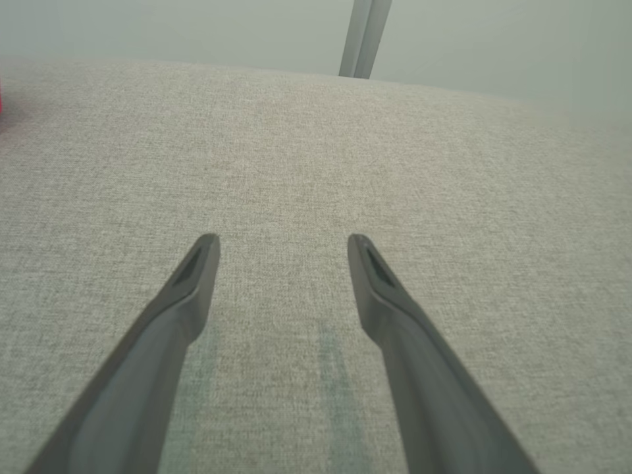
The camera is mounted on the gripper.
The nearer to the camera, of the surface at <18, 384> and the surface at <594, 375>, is the surface at <18, 384>.
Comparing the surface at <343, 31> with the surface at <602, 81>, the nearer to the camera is the surface at <343, 31>.
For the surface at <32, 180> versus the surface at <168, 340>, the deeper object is the surface at <32, 180>.
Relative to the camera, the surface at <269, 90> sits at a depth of 25.2 cm.
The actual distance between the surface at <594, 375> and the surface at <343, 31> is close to 63.1 cm.
